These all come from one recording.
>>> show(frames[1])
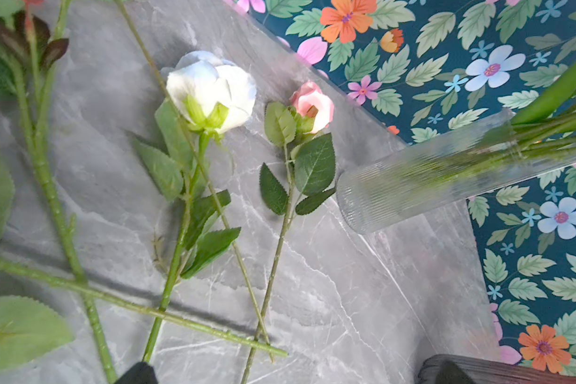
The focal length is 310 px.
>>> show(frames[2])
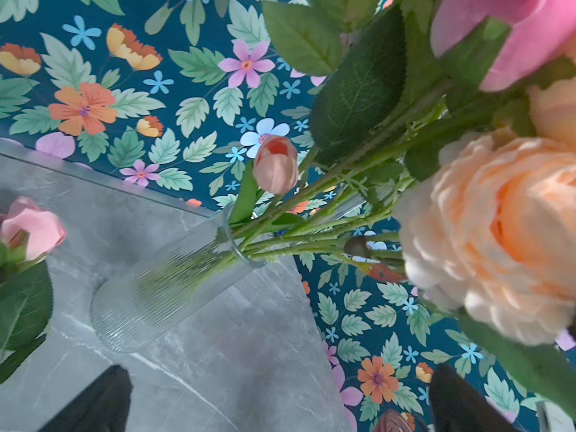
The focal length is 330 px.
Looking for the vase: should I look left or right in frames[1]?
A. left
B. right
B
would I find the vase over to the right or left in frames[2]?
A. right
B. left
B
